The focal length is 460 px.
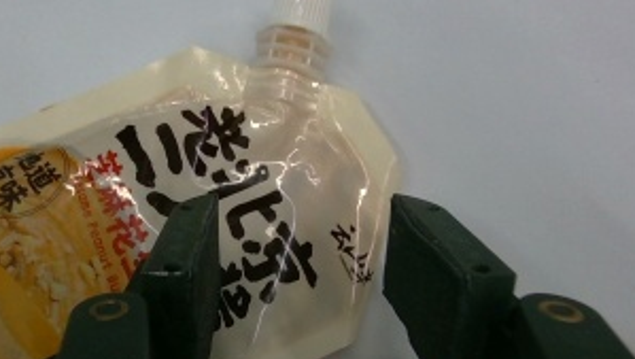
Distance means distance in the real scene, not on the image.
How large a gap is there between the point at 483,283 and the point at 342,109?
73 millimetres

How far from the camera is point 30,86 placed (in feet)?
0.44

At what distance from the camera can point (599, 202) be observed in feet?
0.46

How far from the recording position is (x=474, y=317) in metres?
0.07

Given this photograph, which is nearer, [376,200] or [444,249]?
[444,249]

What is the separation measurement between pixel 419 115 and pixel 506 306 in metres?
0.08

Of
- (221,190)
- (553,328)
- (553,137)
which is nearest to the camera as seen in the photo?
(553,328)

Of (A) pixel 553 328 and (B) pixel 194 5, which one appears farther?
(B) pixel 194 5

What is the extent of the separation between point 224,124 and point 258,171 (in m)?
0.02

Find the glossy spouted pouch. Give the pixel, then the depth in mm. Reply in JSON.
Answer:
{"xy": [134, 243], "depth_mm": 106}

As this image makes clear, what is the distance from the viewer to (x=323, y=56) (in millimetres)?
133

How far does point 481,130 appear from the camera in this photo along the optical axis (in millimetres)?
144

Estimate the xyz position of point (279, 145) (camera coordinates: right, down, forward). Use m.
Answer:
(-0.011, -0.009, 0.127)

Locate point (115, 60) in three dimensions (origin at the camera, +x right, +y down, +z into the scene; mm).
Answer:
(-64, -38, 141)

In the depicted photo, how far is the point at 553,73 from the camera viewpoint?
0.507ft

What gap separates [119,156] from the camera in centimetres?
11.5

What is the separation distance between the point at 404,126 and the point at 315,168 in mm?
33

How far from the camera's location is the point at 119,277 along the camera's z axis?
0.336 ft
